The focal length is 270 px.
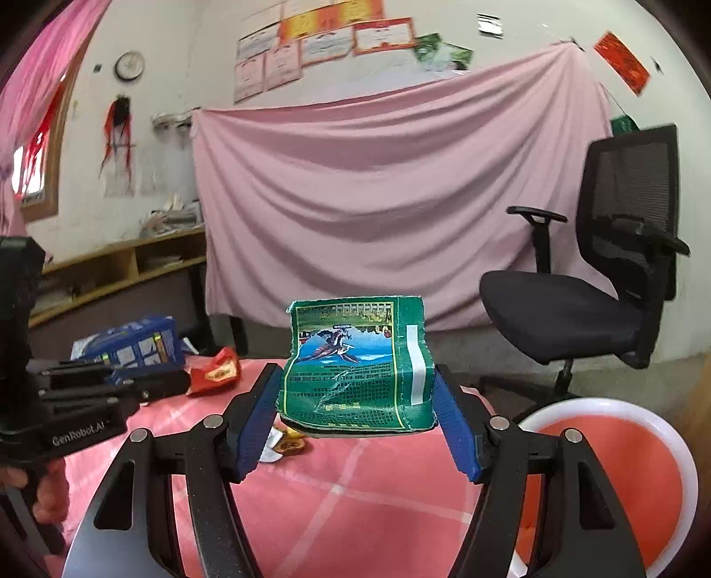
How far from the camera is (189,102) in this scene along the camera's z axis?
1.091 m

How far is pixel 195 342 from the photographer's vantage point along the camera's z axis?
4.492ft

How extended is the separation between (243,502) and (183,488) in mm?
55

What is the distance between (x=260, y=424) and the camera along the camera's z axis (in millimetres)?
85

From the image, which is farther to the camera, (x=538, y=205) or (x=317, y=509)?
(x=538, y=205)

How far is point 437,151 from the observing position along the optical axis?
0.837m

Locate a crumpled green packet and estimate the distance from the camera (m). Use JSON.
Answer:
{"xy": [356, 356], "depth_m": 0.116}

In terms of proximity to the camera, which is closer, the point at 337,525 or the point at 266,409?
the point at 266,409

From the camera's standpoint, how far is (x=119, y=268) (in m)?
0.759

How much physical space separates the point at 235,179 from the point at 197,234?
0.989 ft

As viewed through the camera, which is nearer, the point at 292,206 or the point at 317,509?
the point at 317,509

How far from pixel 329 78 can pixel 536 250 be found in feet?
3.442

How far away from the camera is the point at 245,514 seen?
5.43 inches

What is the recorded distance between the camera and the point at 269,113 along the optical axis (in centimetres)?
92.9

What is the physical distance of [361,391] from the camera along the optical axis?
10.5cm

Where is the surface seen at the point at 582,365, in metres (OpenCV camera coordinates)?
(1.035, 0.311, 0.875)

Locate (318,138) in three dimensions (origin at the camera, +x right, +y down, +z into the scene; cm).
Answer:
(-13.3, -61.1, 92.3)

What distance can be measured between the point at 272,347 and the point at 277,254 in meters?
0.510

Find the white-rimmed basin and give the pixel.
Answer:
(578, 407)
